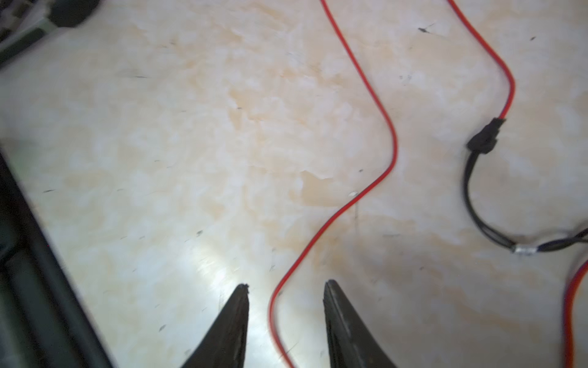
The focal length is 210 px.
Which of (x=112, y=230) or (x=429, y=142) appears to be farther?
(x=112, y=230)

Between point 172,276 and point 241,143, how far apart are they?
13.3 centimetres

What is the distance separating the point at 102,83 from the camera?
0.892ft

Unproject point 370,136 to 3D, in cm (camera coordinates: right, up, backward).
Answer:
(8.0, 3.3, -19.3)

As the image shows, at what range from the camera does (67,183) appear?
237mm

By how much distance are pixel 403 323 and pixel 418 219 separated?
73mm

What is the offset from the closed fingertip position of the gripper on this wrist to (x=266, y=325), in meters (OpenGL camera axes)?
(-0.014, -0.062, -0.071)

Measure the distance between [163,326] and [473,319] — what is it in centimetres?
24.1

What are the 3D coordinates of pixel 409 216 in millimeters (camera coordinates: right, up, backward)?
(102, -33, -169)

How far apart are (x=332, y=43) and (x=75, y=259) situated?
344mm

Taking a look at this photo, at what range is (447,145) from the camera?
7.06 inches

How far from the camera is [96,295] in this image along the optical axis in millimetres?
195

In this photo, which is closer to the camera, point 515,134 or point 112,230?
point 515,134

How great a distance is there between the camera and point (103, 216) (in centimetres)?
21.7

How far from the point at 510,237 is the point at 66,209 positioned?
0.416 meters

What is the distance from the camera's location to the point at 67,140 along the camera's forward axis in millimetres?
254

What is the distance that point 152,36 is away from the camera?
280 millimetres

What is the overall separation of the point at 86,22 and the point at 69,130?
0.579 ft

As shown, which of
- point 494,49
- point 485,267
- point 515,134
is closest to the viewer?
point 485,267

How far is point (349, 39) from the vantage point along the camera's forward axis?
0.226m

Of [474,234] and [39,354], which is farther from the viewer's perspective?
[39,354]

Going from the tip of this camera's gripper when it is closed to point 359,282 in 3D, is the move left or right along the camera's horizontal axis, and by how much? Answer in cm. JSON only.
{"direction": "right", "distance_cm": 6.0}

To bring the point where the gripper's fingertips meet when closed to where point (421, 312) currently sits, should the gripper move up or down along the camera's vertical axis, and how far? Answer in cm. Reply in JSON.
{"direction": "down", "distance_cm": 4.4}

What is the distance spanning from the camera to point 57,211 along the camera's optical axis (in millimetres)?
229

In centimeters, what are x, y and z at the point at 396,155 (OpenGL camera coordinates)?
(9.9, 1.6, -18.4)

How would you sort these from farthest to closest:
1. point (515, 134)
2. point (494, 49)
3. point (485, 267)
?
point (494, 49)
point (515, 134)
point (485, 267)

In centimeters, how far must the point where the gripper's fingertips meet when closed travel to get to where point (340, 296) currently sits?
2.7
